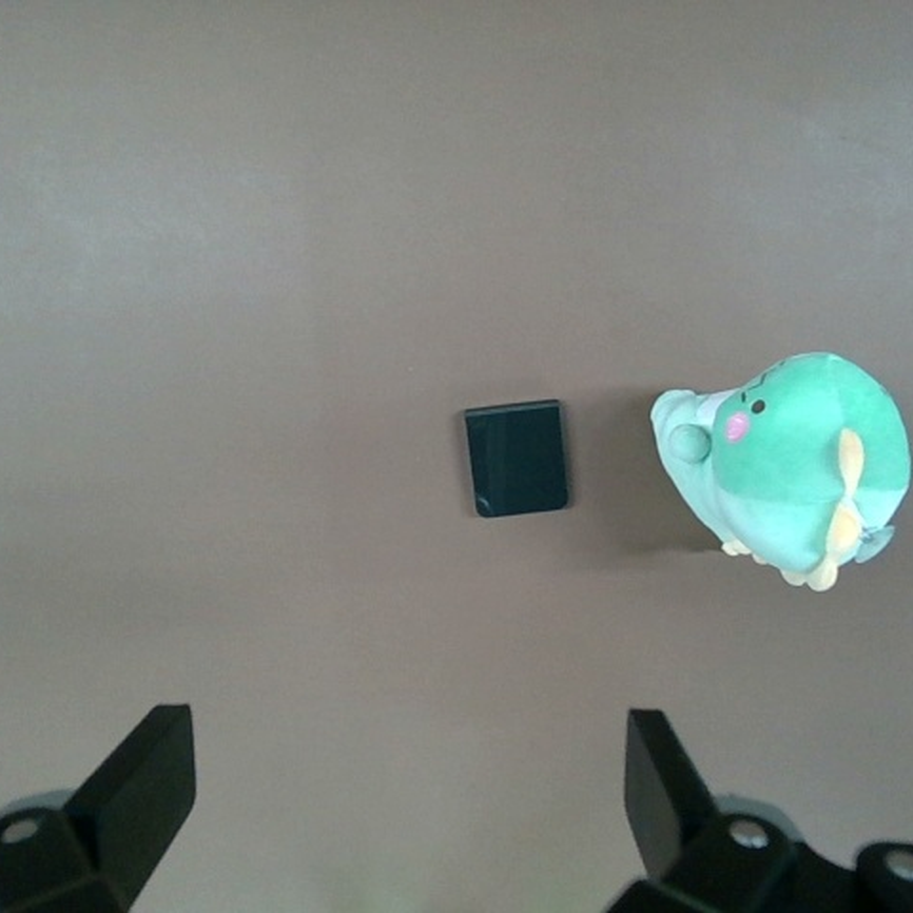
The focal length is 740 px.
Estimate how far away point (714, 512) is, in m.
0.49
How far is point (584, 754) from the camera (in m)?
0.61
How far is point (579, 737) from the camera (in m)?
0.61
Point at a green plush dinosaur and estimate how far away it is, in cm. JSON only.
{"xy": [792, 465], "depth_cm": 38.7}
